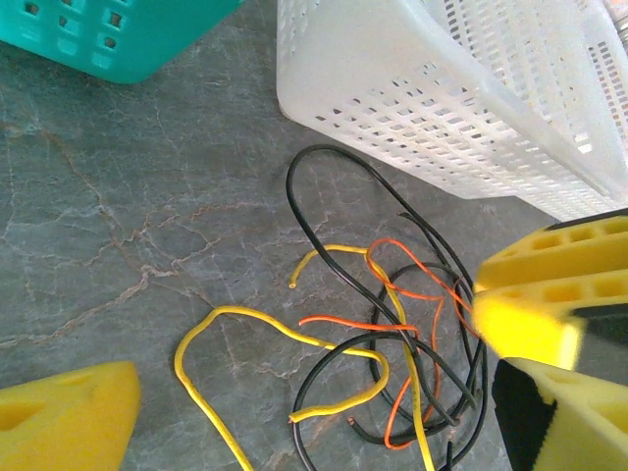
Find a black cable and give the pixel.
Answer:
[324, 148]

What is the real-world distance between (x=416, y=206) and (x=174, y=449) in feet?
0.710

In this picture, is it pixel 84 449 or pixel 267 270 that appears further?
pixel 267 270

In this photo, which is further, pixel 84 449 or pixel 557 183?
pixel 557 183

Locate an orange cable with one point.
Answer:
(406, 293)

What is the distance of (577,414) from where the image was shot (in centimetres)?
6.5

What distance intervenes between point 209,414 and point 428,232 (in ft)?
0.639

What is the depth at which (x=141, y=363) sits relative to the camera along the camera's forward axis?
0.139 metres

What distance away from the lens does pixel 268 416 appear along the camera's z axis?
164 millimetres

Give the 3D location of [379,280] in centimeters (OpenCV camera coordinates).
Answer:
(4.2, 2.6, 23.3)

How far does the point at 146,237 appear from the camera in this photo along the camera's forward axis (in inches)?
6.04

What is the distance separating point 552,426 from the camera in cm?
7.1

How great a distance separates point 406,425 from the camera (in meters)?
0.212

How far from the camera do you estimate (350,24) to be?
0.468ft

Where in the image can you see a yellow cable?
[246, 312]

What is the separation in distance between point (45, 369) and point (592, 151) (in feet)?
1.118

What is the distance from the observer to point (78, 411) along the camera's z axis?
73 mm

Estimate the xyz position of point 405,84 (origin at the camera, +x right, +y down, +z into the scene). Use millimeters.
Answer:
(41, -64, 162)

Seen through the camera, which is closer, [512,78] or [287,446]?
[287,446]

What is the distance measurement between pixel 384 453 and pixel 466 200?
222 millimetres
